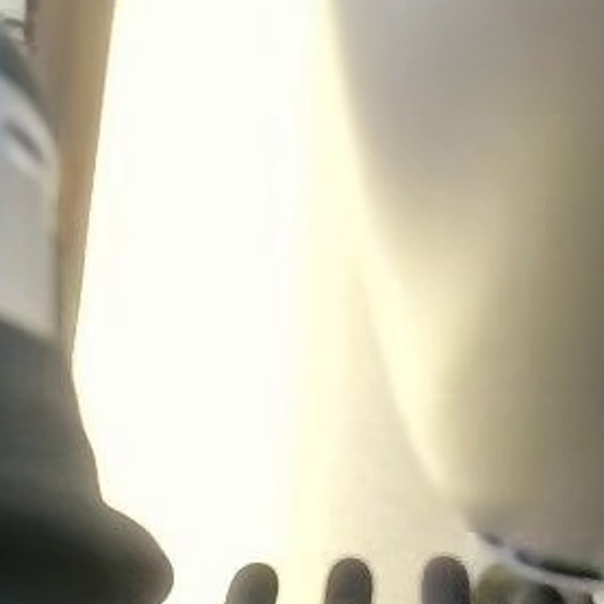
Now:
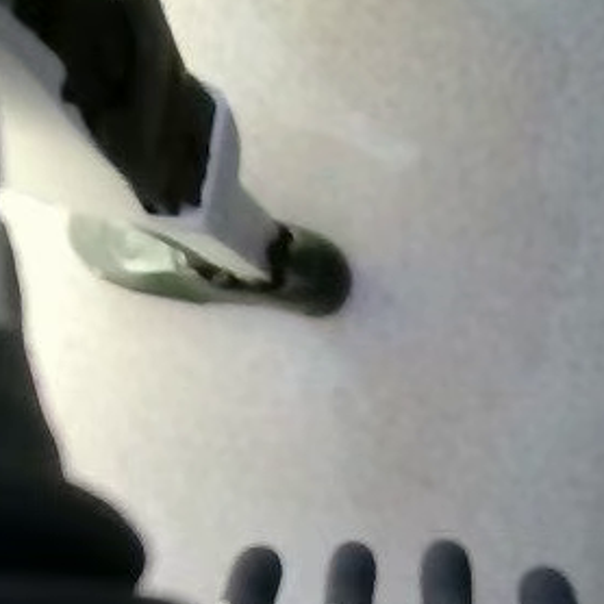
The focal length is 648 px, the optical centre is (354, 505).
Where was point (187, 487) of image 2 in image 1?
out of view
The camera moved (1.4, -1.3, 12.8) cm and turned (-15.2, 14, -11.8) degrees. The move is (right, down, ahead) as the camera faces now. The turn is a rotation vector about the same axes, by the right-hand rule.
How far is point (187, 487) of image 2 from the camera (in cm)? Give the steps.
Same point in image 1: out of view, so can't triangulate
Estimated depth ≈ 49.5 cm
